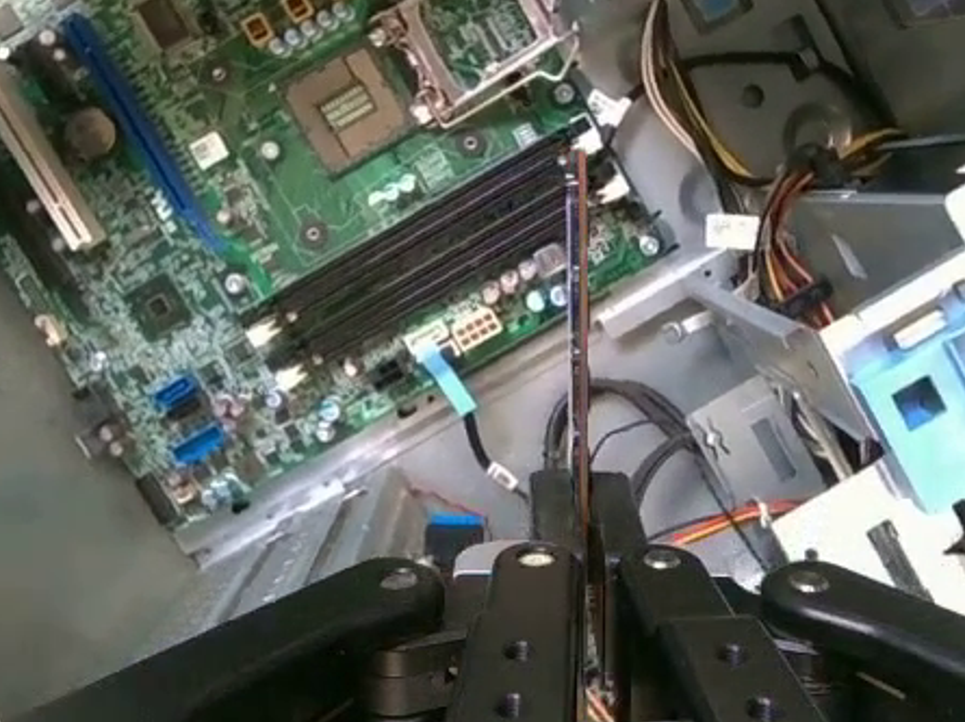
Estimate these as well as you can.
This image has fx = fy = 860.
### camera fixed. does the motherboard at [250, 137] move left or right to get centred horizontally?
Right.

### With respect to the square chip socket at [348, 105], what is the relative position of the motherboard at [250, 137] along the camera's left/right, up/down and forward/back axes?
Left by 4.1 cm / down by 1.3 cm / forward by 0.2 cm.

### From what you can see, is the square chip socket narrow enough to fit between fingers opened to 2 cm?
No.

